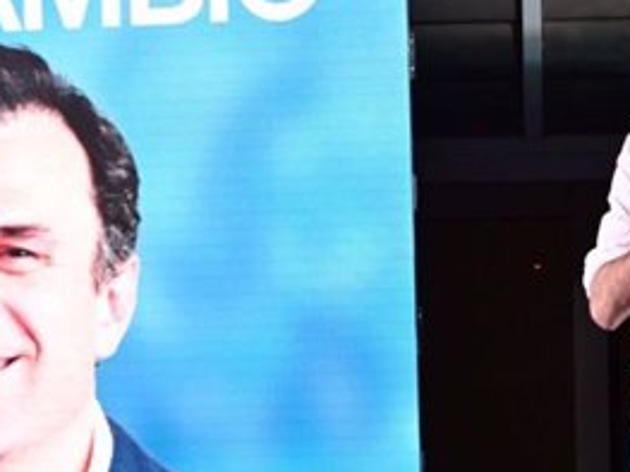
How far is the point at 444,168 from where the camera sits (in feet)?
46.0

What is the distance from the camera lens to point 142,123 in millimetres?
13204

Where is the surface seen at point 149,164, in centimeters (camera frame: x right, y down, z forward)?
(-38, -16, 1318)

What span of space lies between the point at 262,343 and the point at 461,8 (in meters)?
1.45

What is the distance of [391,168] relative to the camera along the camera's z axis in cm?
1291

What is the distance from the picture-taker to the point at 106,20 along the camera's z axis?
43.5 ft

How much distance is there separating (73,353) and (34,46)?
0.71 meters

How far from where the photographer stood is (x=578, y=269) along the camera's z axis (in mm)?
14115

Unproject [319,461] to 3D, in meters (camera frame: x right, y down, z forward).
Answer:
(0.01, 0.50, 12.94)

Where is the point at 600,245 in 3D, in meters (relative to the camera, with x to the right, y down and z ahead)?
(0.68, 0.02, 13.77)

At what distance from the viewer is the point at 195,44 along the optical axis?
1316 centimetres

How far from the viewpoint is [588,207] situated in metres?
14.0

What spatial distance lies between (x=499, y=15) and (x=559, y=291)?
2.29ft

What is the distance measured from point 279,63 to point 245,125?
16cm

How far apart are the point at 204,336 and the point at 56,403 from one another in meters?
0.39

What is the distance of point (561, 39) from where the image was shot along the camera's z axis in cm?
1399

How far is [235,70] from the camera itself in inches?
516

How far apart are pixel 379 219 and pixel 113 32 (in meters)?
0.82
